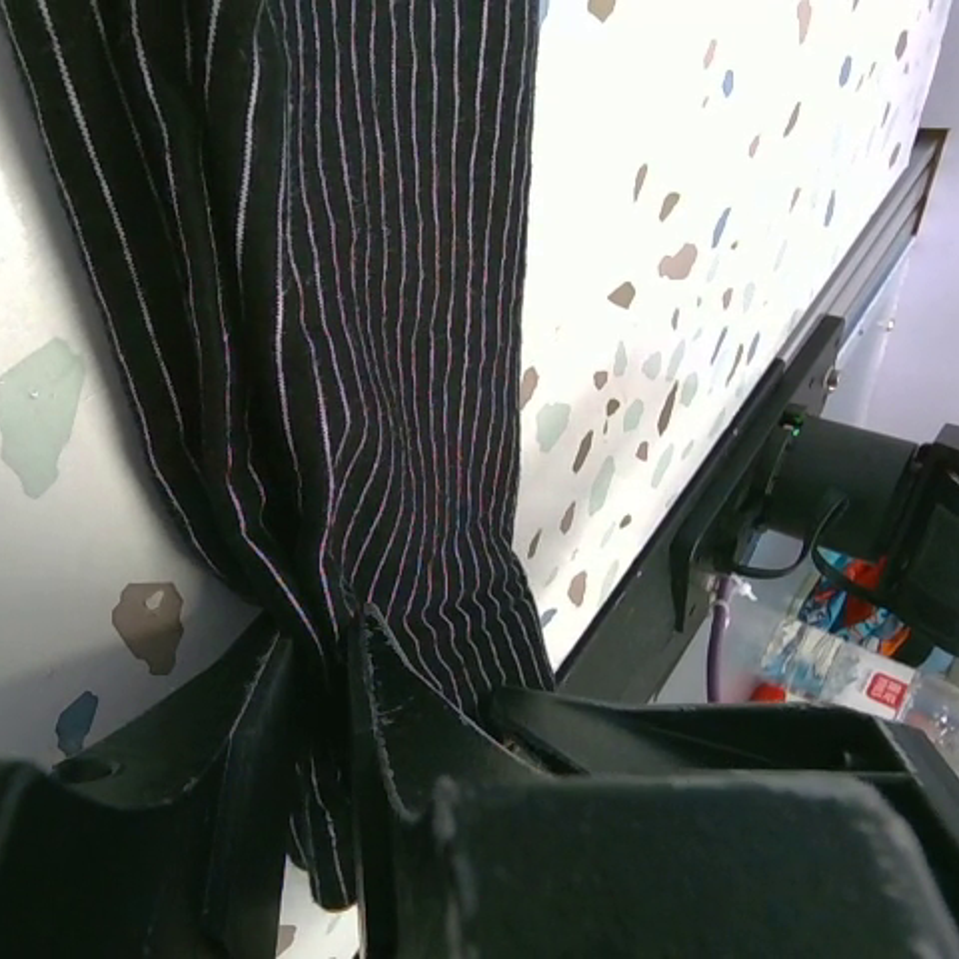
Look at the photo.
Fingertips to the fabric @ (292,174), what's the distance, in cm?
around 7.8 centimeters

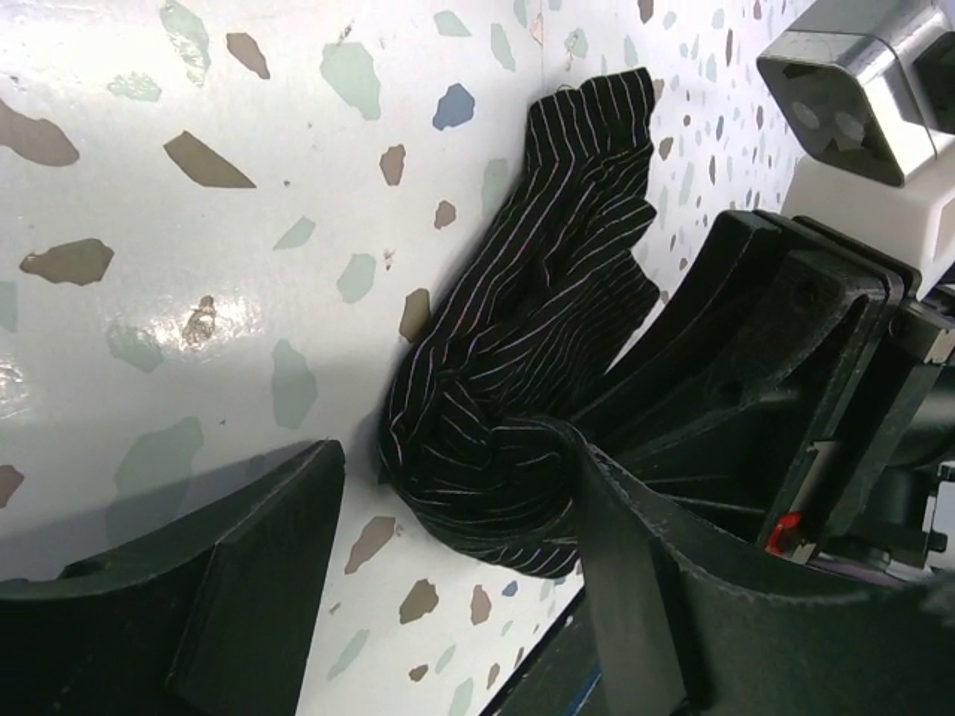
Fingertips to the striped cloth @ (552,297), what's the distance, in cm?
around 6.9 centimeters

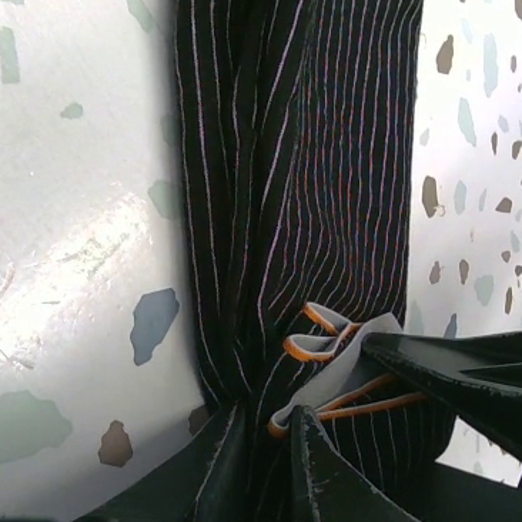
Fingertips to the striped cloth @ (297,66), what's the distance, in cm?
around 8.9 centimeters

